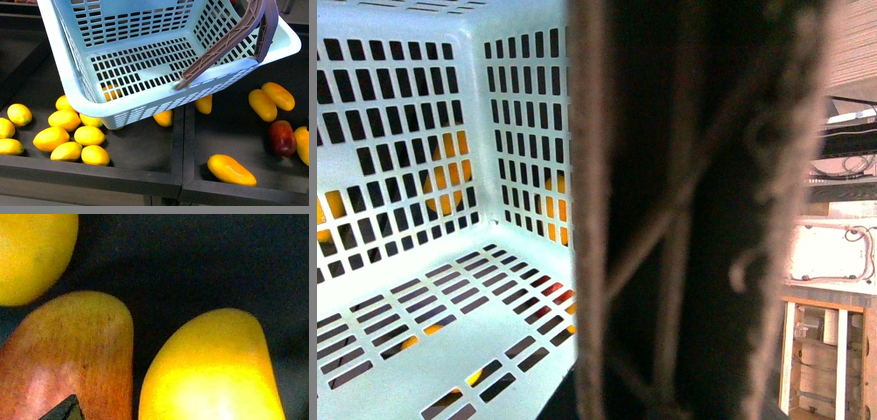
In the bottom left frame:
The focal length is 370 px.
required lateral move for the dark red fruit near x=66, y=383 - Left.
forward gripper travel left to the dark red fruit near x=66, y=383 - 1.2 in.
